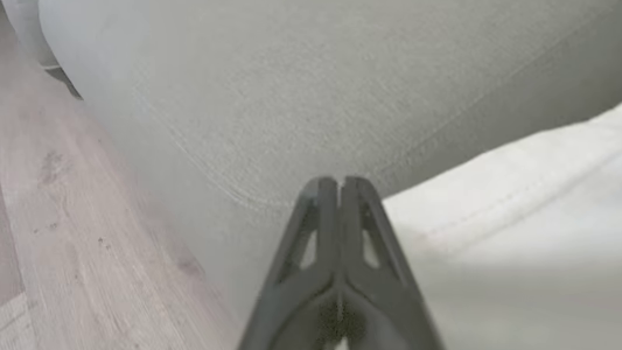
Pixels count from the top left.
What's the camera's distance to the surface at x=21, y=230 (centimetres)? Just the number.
112.1
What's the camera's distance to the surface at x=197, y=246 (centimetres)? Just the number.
54.9
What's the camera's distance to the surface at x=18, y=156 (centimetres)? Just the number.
136.2
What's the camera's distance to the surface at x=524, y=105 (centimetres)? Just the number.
44.1
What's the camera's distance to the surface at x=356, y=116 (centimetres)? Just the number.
43.5
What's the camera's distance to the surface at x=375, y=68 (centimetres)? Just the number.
46.8
